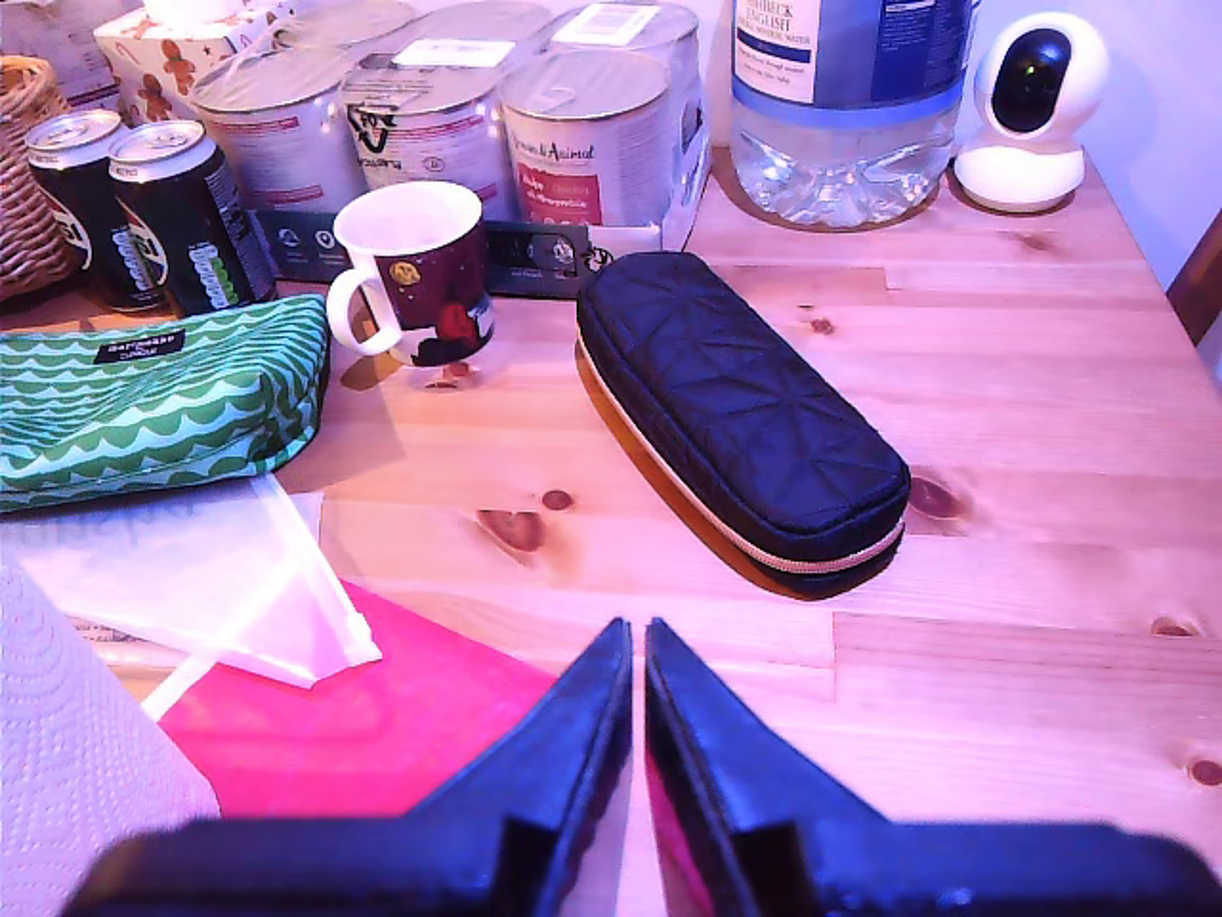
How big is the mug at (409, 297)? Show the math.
Real size ≈ 10.5 cm
Opposite edges: (409, 182), (409, 363)
Apparent size = 363 − 182 = 181 px
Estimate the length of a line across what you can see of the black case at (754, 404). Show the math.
Real size ≈ 8.6 cm
Opposite edges: (676, 483), (801, 359)
Apparent size = √((801 − 676)² + (483 − 359)²) = 176 px
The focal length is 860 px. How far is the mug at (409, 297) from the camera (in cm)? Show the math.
Depth = focal length × real size / apparent size = 860 × 10.5 / 181 = 49.9 cm
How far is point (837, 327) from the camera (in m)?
0.52
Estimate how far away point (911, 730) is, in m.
0.33
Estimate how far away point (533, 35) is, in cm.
56.4
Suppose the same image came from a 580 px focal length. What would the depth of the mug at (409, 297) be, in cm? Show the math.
Depth = focal length × real size / apparent size = 580 × 10.5 / 181 = 33.6 cm
